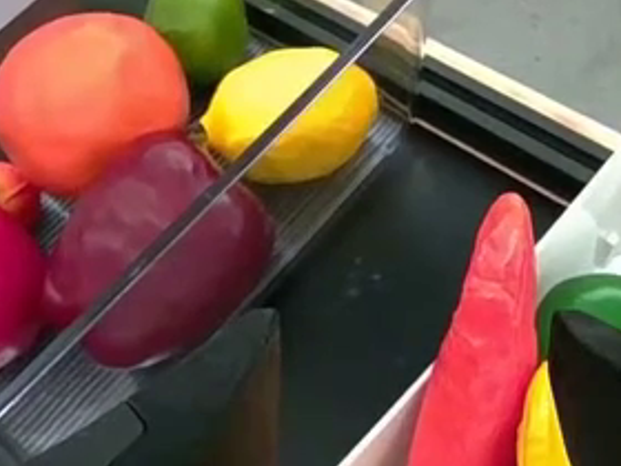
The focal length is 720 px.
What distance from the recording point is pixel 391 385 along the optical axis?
0.27 metres

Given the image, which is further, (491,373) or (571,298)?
(571,298)

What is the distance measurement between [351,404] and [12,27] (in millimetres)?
268

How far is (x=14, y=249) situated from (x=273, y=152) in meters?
0.10

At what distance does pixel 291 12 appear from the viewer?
0.34m

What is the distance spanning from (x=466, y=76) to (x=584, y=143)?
0.193 feet

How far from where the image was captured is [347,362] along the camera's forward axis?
0.27 m

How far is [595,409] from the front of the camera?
8.9cm

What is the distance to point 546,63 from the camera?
1.37 meters

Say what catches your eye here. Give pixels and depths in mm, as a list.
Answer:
- dark red apple (160, 242): 190 mm
- long red pepper (464, 420): 170 mm
- strawberry (12, 189): 301 mm
- lemon (304, 154): 284 mm

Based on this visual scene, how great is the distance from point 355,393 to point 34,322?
119 millimetres

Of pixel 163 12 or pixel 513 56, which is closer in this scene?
pixel 163 12

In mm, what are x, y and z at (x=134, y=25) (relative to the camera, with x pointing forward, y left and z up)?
(286, 68, 81)

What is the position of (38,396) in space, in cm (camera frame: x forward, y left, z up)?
(28.6, 10.4, -6.3)

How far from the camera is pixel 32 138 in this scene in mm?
265

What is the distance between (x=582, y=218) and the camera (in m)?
0.20

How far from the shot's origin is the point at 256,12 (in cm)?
34.6
